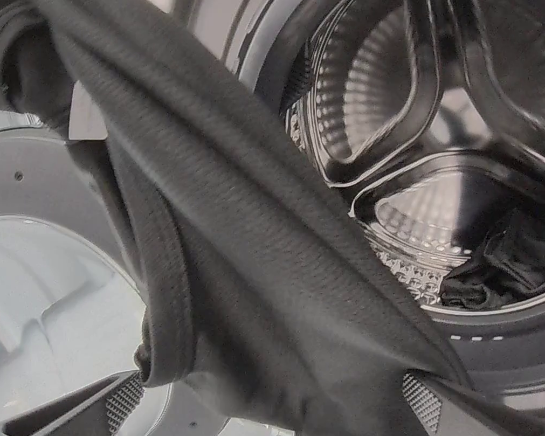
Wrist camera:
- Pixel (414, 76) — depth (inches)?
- Looks like 13.6 inches.
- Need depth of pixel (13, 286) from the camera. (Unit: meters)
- Somewhere near 0.200 meters.
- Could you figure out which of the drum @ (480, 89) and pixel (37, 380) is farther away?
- Farther: the drum @ (480, 89)
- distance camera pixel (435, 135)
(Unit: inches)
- It's about 14.2 inches away.
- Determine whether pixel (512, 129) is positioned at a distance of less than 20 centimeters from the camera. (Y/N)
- N
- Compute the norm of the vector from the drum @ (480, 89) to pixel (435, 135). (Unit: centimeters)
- Somewhere around 8.9 centimeters.
